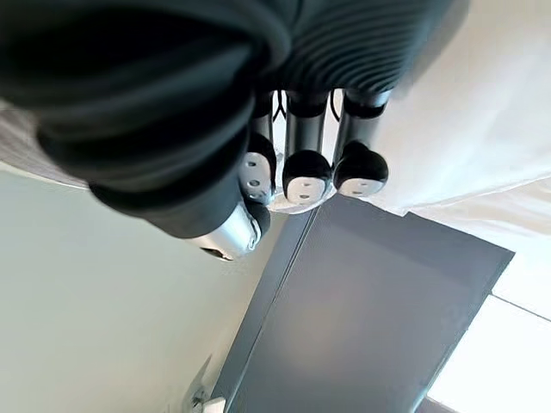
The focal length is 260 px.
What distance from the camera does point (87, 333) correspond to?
80.2 cm

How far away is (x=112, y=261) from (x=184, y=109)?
893mm

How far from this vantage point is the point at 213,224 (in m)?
0.091

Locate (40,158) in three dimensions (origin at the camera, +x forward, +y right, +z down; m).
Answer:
(0.135, -0.119, -0.030)

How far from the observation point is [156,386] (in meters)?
1.184

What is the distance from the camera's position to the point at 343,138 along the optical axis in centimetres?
13.8

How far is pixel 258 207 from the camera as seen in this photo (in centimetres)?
14.7

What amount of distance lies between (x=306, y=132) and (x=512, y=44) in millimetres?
240

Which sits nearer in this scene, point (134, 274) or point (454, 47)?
point (454, 47)

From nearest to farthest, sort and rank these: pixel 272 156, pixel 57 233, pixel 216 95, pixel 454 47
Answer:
1. pixel 216 95
2. pixel 272 156
3. pixel 454 47
4. pixel 57 233

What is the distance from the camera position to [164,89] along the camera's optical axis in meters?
0.048

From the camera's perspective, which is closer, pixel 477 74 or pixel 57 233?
pixel 477 74

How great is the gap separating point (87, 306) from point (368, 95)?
938 millimetres

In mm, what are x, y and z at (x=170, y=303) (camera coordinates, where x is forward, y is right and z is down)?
(1087, -412, 362)

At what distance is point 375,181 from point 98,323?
3.224 feet

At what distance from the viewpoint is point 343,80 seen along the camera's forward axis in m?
0.083

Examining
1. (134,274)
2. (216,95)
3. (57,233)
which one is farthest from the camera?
(134,274)

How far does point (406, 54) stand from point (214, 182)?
0.069m

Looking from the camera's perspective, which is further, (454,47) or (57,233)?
(57,233)

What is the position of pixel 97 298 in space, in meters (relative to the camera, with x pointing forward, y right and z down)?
(0.794, -0.522, 0.249)

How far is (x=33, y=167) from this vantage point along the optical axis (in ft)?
0.532

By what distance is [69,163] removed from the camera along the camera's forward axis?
56 millimetres
